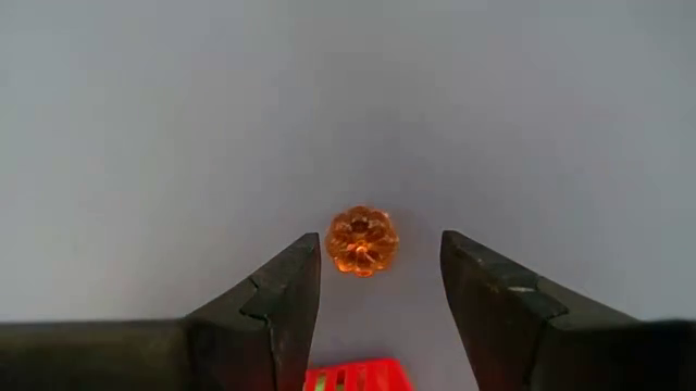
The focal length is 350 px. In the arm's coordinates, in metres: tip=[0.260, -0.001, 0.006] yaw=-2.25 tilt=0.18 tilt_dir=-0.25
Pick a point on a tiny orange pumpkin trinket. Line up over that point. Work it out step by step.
Tiny orange pumpkin trinket: pixel (361, 237)
Going straight down, the gripper lands at: (380, 249)
Offset right in the picture ≈ -0.006 m
Offset up in the picture ≈ 0.004 m
Picture right, in the arm's axes = (cos(yaw), sin(yaw)) = (cos(-2.25), sin(-2.25)) = (-0.628, -0.778)
Picture up, in the arm's axes = (-sin(yaw), cos(yaw)) = (0.778, -0.628)
Move = offset right × picture right + offset up × picture up = -0.006 × (-0.628, -0.778) + 0.004 × (0.778, -0.628) = (0.007, 0.002) m
New position = tip + move = (0.260, -0.001) + (0.007, 0.002) = (0.267, 0.001) m
Length of the move = √(0.007² + 0.002²) = 0.007 m
Already lined up (within 0.02 m)? 0.007 < 0.02, so yes
